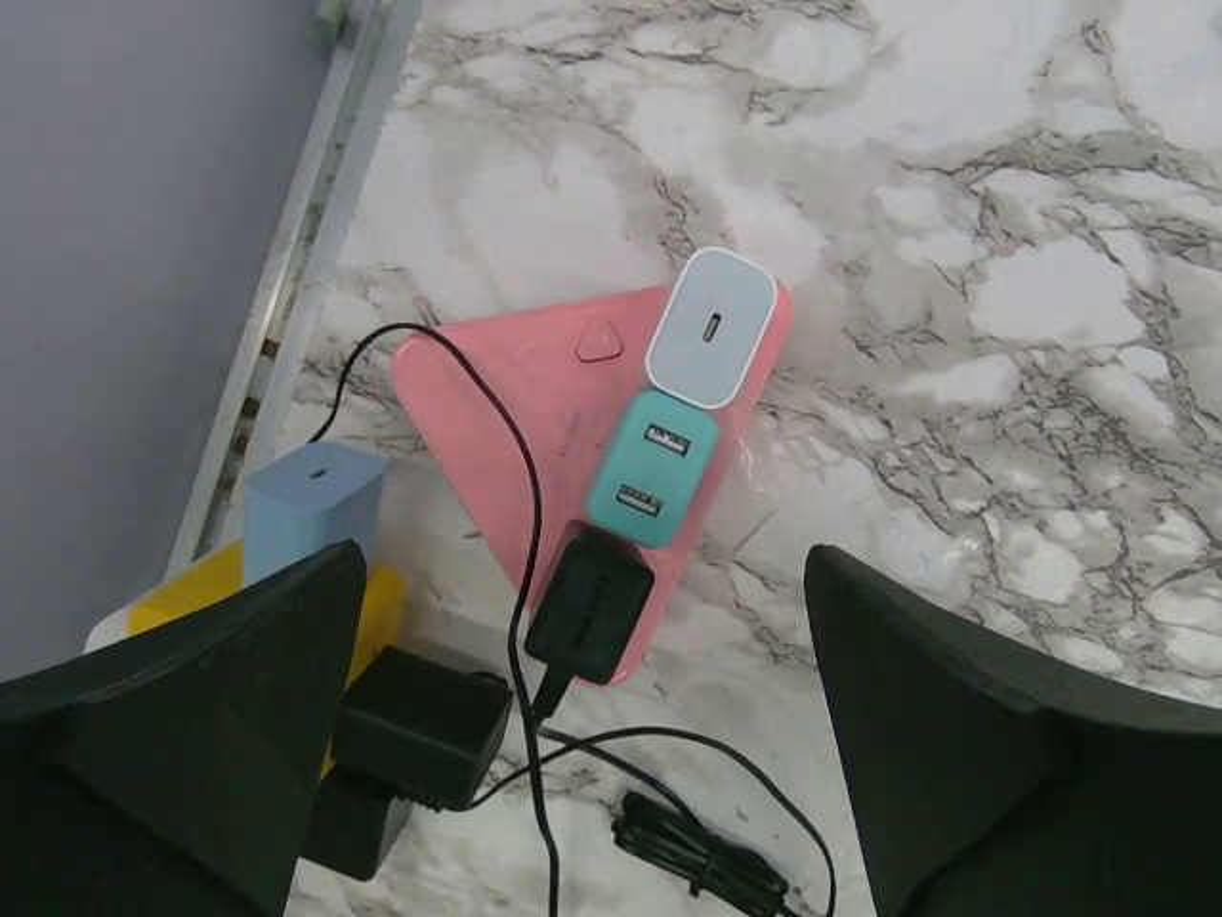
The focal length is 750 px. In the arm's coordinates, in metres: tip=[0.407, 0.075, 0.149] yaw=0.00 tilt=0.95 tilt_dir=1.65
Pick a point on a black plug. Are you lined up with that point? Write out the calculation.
Black plug: pixel (600, 587)
Where the gripper would land if it went straight down: (613, 552)
Error right in the image ≈ -0.003 m
Error up in the image ≈ -0.009 m
Image right, in the arm's axes = (cos(yaw), sin(yaw)) = (cos(0.00), sin(0.00)) = (1.000, 0.000)
Image up, in the arm's axes = (-sin(yaw), cos(yaw)) = (0.000, 1.000)
Move = error right * image right + error up * image up = -0.003 * (1.000, 0.000) + (-0.009) * (0.000, 1.000) = (-0.003, -0.009) m
New position = tip + move = (0.407, 0.075) + (-0.003, -0.009) = (0.404, 0.066) m
Distance to move = sqrt((-0.003)^2 + (-0.009)^2) = 0.009 m
Lined up (within 0.02 m)? 0.009 < 0.02, so yes
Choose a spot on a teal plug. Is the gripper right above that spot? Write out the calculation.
Teal plug: pixel (663, 444)
Where the gripper would land if it went straight down: (613, 552)
Error right in the image ≈ 0.014 m
Error up in the image ≈ 0.029 m
Image right, in the arm's axes = (cos(yaw), sin(yaw)) = (cos(0.00), sin(0.00)) = (1.000, 0.000)
Image up, in the arm's axes = (-sin(yaw), cos(yaw)) = (0.000, 1.000)
Move = error right * image right + error up * image up = 0.014 * (1.000, 0.000) + 0.029 * (0.000, 1.000) = (0.014, 0.029) m
New position = tip + move = (0.407, 0.075) + (0.014, 0.029) = (0.421, 0.104) m
Distance to move = sqrt(0.014^2 + 0.029^2) = 0.032 m
Lined up (within 0.02 m)? 0.032 >= 0.02, so no
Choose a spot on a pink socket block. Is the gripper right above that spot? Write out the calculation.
Pink socket block: pixel (562, 363)
Where the gripper would land if it went straight down: (613, 552)
Error right in the image ≈ -0.020 m
Error up in the image ≈ 0.059 m
Image right, in the arm's axes = (cos(yaw), sin(yaw)) = (cos(0.00), sin(0.00)) = (1.000, 0.000)
Image up, in the arm's axes = (-sin(yaw), cos(yaw)) = (0.000, 1.000)
Move = error right * image right + error up * image up = -0.020 * (1.000, 0.000) + 0.059 * (0.000, 1.000) = (-0.020, 0.059) m
New position = tip + move = (0.407, 0.075) + (-0.020, 0.059) = (0.387, 0.134) m
Distance to move = sqrt((-0.020)^2 + 0.059^2) = 0.062 m
Lined up (within 0.02 m)? 0.062 >= 0.02, so no
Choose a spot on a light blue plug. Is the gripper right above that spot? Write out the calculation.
Light blue plug: pixel (316, 497)
Where the gripper would land if it went straight down: (613, 552)
Error right in the image ≈ -0.084 m
Error up in the image ≈ 0.015 m
Image right, in the arm's axes = (cos(yaw), sin(yaw)) = (cos(0.00), sin(0.00)) = (1.000, 0.000)
Image up, in the arm's axes = (-sin(yaw), cos(yaw)) = (0.000, 1.000)
Move = error right * image right + error up * image up = -0.084 * (1.000, 0.000) + 0.015 * (0.000, 1.000) = (-0.084, 0.015) m
New position = tip + move = (0.407, 0.075) + (-0.084, 0.015) = (0.323, 0.090) m
Distance to move = sqrt((-0.084)^2 + 0.015^2) = 0.085 m
Lined up (within 0.02 m)? 0.085 >= 0.02, so no
